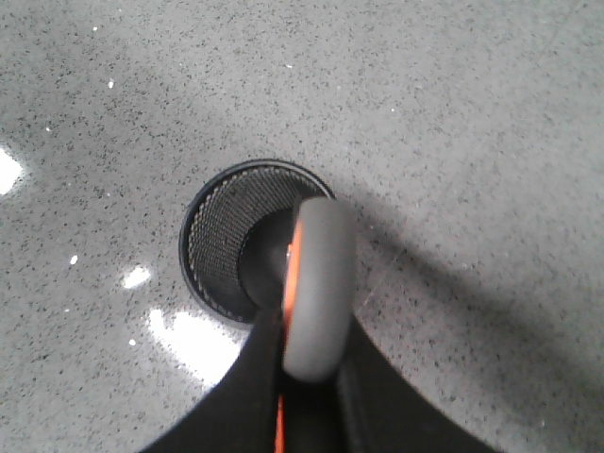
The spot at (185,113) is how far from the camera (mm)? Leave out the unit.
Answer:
372
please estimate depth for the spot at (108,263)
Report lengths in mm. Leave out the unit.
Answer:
350
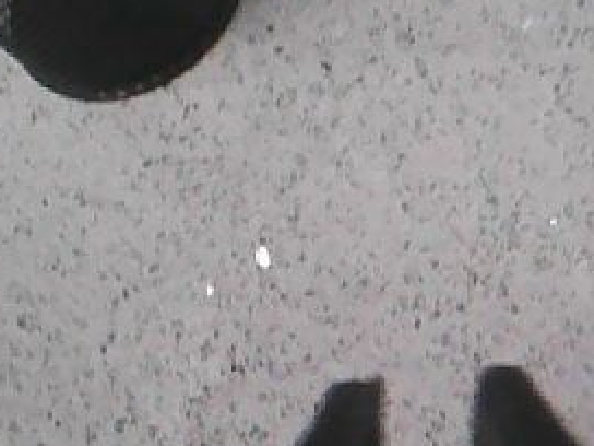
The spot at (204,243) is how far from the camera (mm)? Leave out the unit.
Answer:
317
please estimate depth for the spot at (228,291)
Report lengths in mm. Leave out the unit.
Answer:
309
